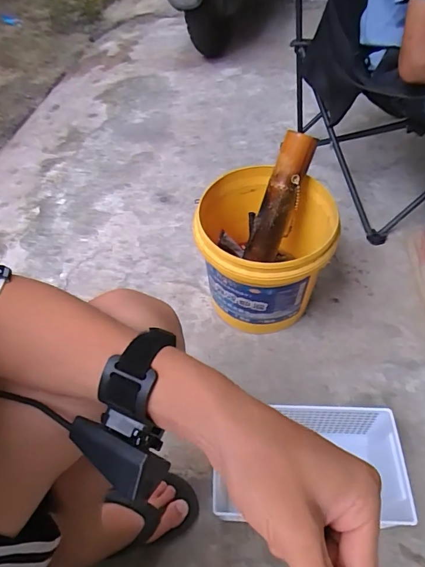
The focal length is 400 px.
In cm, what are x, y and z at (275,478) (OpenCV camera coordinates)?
(3.2, 10.1, 21.1)

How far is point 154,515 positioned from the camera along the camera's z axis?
638 millimetres

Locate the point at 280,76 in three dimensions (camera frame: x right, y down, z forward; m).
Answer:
(0.256, -0.778, 1.520)

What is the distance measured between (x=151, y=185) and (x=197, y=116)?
0.350 m

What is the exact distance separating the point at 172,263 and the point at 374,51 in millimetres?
635

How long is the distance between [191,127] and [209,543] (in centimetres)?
111.7

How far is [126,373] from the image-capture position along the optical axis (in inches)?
10.18

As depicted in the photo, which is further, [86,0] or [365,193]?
[86,0]

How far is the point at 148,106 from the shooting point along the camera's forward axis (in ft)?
4.380

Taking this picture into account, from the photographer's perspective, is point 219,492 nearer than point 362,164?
Yes

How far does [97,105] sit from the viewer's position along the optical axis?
1.353m

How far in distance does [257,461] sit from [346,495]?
0.050 m

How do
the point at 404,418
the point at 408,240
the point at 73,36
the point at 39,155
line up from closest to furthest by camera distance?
the point at 404,418 < the point at 408,240 < the point at 39,155 < the point at 73,36

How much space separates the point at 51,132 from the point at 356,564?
1392 mm

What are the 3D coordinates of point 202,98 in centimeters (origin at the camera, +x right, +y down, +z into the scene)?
(-3.5, -63.1, 137.7)

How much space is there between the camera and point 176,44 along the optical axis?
157.3 cm

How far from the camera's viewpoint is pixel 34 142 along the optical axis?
128.3 centimetres

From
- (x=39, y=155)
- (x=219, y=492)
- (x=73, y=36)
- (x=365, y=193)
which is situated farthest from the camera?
(x=73, y=36)

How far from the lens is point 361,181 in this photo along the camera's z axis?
1142 millimetres

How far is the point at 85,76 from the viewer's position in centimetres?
144.9

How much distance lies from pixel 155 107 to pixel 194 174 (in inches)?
13.38

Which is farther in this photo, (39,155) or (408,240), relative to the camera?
(39,155)

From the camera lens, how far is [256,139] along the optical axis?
50.48 inches
